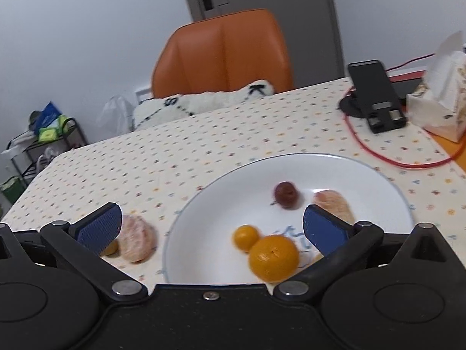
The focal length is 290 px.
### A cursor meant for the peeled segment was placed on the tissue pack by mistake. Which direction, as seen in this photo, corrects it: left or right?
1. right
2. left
2.

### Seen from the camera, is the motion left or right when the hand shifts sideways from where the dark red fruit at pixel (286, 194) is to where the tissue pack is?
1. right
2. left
1.

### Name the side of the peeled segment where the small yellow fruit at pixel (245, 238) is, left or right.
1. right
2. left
2.

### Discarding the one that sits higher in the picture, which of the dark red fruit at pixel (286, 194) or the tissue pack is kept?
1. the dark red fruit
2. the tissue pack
1.

